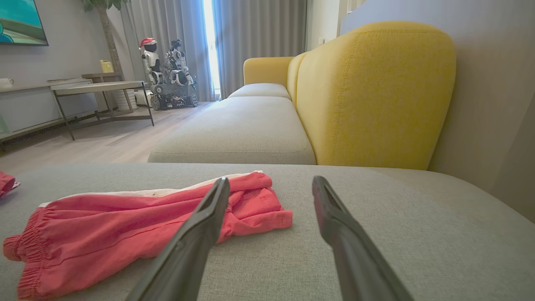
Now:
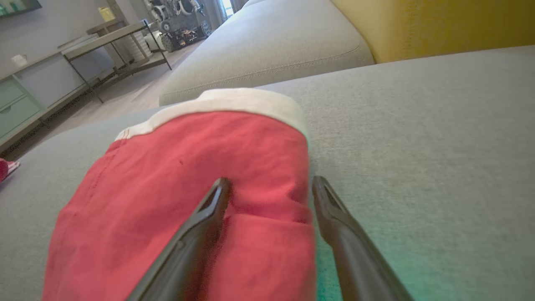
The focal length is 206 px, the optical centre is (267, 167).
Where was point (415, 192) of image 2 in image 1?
[302, 231]
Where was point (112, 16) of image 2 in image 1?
[111, 70]
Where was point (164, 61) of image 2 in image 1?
[149, 117]
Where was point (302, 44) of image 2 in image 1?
[269, 140]
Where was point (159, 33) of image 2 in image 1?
[149, 93]
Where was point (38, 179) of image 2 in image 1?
[51, 200]
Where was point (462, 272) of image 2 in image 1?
[311, 261]
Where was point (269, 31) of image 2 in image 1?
[247, 125]
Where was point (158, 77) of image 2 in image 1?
[138, 129]
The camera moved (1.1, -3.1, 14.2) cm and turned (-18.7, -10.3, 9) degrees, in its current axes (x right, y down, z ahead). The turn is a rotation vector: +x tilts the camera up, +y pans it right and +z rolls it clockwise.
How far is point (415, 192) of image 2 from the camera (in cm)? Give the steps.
Same point in image 1: (302, 231)
Lens distortion: small
Without the rotation = (302, 231) rotated by (18.7, 10.3, -9) degrees = (344, 154)
Disparity in x = 344 - 415 = -71 px
Pixels from centre = 344 - 267 = 77 px
Depth = (focal length × move right - pixels from centre × move ahead) / disparity = (206 × 1.1 - 77 × 14.2) / (-71) = (226.6 - 1093.4) / (-71) = -866.8 / (-71) = 12.2 cm
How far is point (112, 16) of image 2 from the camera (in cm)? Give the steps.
Same point in image 1: (111, 70)
Lens distortion: too large to triangulate
Depth ≈ 231.5 cm
